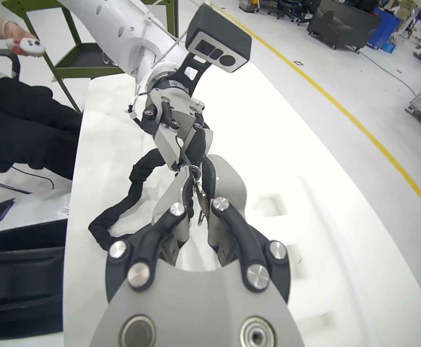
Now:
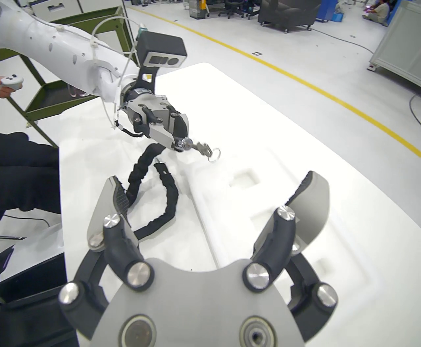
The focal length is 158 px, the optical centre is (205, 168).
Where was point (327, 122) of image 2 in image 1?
[352, 153]
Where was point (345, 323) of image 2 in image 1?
out of view
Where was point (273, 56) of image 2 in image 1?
[314, 69]
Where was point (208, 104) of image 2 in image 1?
[245, 110]
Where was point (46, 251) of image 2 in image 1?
[46, 214]
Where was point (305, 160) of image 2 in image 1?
[334, 198]
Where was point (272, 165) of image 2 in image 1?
[301, 198]
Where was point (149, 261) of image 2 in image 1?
on the gripper
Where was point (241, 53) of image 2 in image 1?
[281, 58]
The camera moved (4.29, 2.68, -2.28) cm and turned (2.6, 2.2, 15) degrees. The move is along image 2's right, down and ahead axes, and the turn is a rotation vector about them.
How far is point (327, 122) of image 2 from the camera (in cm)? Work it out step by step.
In image 1: (352, 153)
Lens distortion: too large to triangulate
Depth by eye ~ 134.6 cm
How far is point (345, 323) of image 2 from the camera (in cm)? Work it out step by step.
In image 1: out of view, so can't triangulate
Depth by eye ~ 19.2 cm
